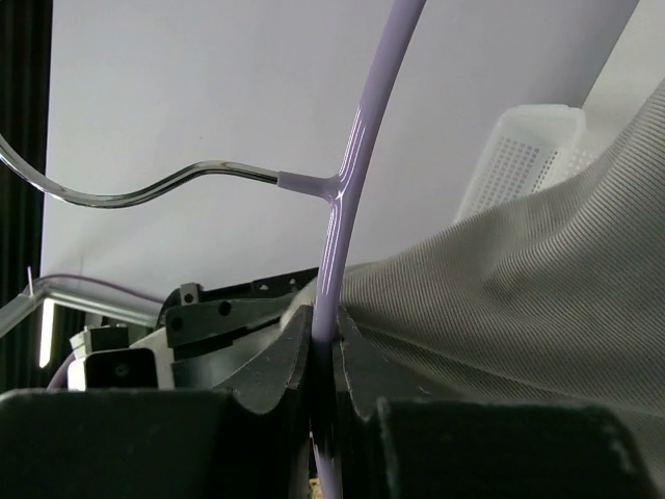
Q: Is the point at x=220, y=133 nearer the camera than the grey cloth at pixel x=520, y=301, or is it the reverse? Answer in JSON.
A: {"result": "grey cloth at pixel x=520, y=301"}
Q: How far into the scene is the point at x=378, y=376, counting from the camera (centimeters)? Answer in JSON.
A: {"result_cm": 8.4}
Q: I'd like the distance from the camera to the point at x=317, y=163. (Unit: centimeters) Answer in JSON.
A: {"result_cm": 81.7}
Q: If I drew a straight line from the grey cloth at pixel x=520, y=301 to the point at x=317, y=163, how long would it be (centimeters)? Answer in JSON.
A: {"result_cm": 69.6}
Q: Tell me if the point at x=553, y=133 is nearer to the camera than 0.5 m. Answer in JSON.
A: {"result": false}
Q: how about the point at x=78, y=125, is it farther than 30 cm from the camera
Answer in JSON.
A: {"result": true}
